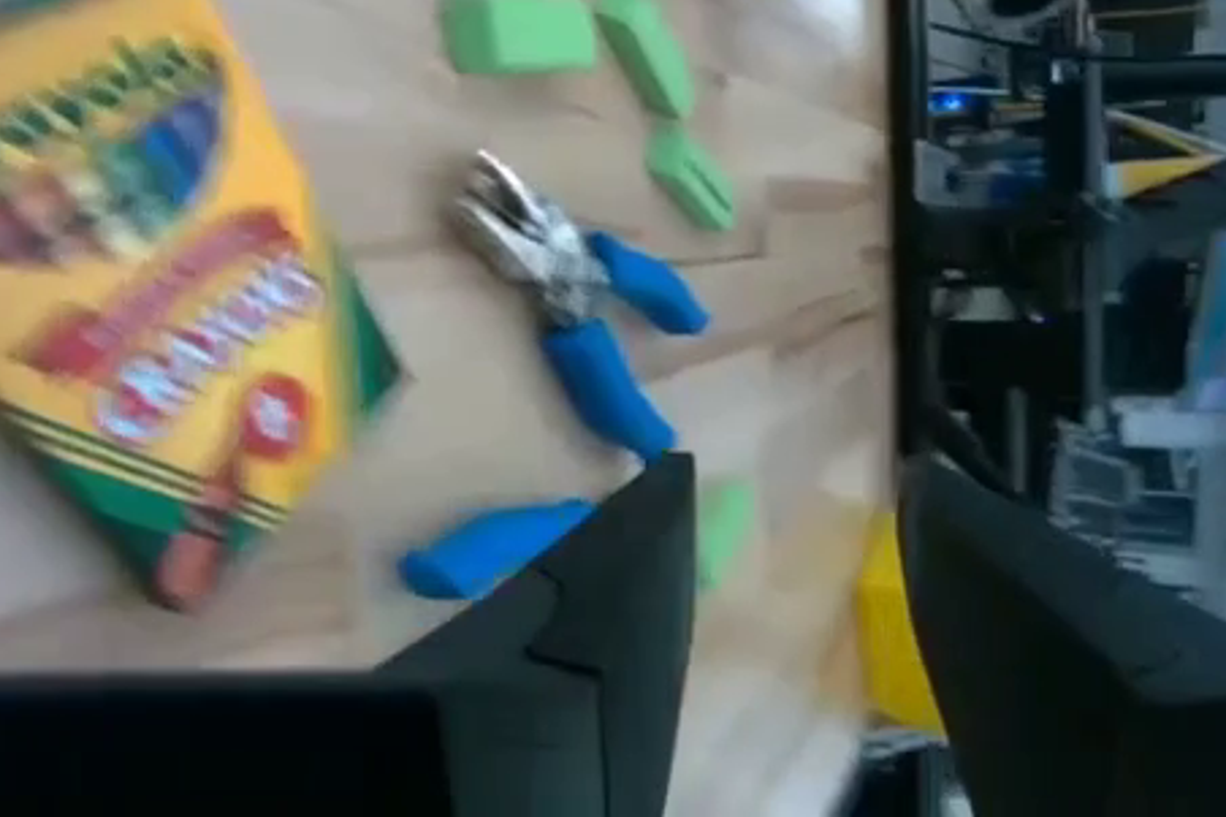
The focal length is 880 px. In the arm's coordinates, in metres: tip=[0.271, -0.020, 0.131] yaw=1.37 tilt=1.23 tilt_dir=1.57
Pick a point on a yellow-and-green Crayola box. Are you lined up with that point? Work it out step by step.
Yellow-and-green Crayola box: pixel (93, 245)
Going straight down, the gripper lands at: (134, 412)
Offset right in the image ~ -0.003 m
Offset up in the image ~ 0.028 m
Image right, in the arm's axes = (cos(yaw), sin(yaw)) = (cos(1.37), sin(1.37)) = (0.199, 0.980)
Image up, in the arm's axes = (-sin(yaw), cos(yaw)) = (-0.980, 0.199)
Move = offset right * image right + offset up * image up = -0.003 * (0.199, 0.980) + 0.028 * (-0.980, 0.199) = (-0.028, 0.003) m
New position = tip + move = (0.271, -0.020) + (-0.028, 0.003) = (0.243, -0.017) m
Distance to move = sqrt((-0.028)**2 + 0.003**2) = 0.028 m
Lined up (within 0.02 m)? 0.028 >= 0.02, so no
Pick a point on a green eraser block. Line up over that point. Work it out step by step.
Green eraser block: pixel (522, 31)
Going straight down, the gripper lands at: (134, 412)
Offset right in the image ~ 0.122 m
Offset up in the image ~ 0.083 m
Image right, in the arm's axes = (cos(yaw), sin(yaw)) = (cos(1.37), sin(1.37)) = (0.199, 0.980)
Image up, in the arm's axes = (-sin(yaw), cos(yaw)) = (-0.980, 0.199)
Move = offset right * image right + offset up * image up = 0.122 * (0.199, 0.980) + 0.083 * (-0.980, 0.199) = (-0.057, 0.136) m
New position = tip + move = (0.271, -0.020) + (-0.057, 0.136) = (0.214, 0.116) m
Distance to move = sqrt((-0.057)**2 + 0.136**2) = 0.147 m
Lined up before the move (within 0.02 m)? 0.147 >= 0.02, so no
